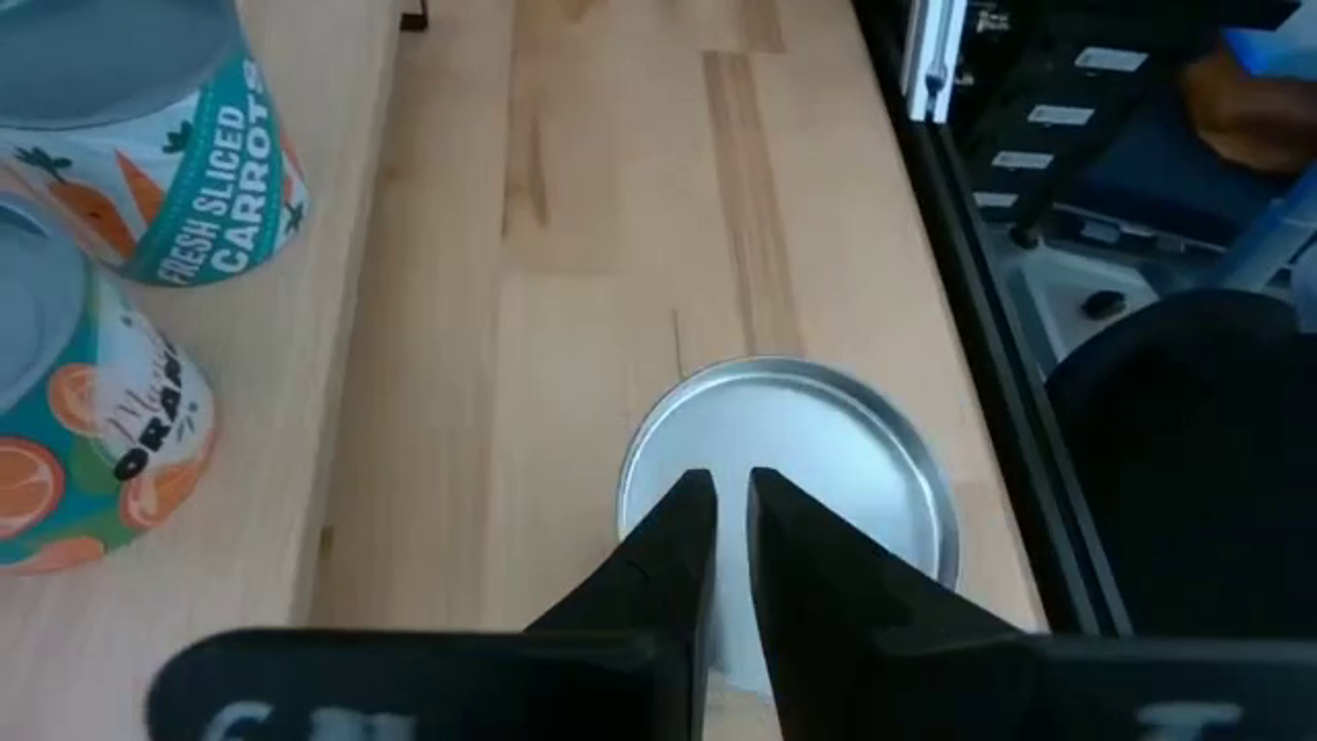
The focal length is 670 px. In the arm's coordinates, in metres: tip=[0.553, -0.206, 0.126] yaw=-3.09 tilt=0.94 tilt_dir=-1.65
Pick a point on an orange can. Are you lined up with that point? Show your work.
Orange can: at (83, 412)
Going straight down, the gripper lands at: (634, 640)
Offset right in the image ~ -0.117 m
Offset up in the image ~ 0.019 m
Image right, in the arm's axes = (cos(yaw), sin(yaw)) = (cos(-3.09), sin(-3.09)) = (-0.999, -0.052)
Image up, in the arm's axes = (-sin(yaw), cos(yaw)) = (0.052, -0.999)
Move = offset right * image right + offset up * image up = -0.117 * (-0.999, -0.052) + 0.019 * (0.052, -0.999) = (0.118, -0.013) m
New position = tip + move = (0.553, -0.206) + (0.118, -0.013) = (0.671, -0.219) m
Length of the move = sqrt(0.118**2 + (-0.013)**2) = 0.119 m
Lined up (within 0.02 m)? 0.119 >= 0.02, so no
